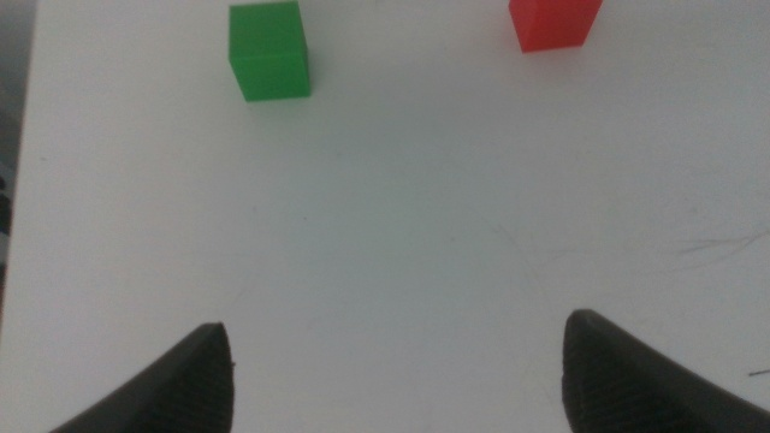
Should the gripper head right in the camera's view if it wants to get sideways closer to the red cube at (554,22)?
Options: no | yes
yes
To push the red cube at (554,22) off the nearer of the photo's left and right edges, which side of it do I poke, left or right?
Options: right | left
left
